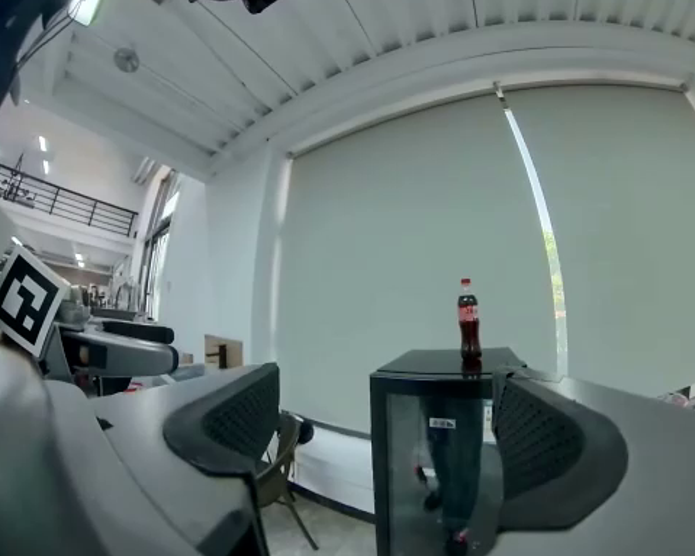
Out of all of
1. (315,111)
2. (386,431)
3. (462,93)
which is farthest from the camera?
(315,111)

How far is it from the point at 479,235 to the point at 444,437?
884 mm

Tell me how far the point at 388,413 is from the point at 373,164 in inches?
52.79

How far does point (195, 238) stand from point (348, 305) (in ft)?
6.440

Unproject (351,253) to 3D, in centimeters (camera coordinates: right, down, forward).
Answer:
(2.4, -14.6, 130.2)

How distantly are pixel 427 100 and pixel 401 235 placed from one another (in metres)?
0.948

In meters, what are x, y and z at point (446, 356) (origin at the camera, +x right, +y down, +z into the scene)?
(0.308, 0.257, 0.641)

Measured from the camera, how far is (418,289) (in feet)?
3.496

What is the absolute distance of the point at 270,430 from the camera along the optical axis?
0.266ft

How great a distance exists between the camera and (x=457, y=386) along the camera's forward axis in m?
0.400

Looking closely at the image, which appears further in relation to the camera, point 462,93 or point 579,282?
point 462,93

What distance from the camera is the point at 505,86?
853 millimetres

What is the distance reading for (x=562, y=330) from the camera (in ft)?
2.247

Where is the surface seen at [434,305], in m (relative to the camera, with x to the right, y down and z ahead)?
(0.421, 0.140, 1.014)

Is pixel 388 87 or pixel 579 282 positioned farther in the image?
pixel 388 87

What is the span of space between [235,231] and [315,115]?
1.093 m

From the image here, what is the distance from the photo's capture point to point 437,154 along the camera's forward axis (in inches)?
42.65

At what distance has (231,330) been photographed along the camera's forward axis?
5.054ft

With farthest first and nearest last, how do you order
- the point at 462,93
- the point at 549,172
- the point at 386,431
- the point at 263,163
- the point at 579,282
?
the point at 263,163, the point at 462,93, the point at 549,172, the point at 579,282, the point at 386,431

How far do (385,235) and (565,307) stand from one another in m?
0.974

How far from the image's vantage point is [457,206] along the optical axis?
3.276 feet

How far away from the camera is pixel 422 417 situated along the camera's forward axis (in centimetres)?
43.1
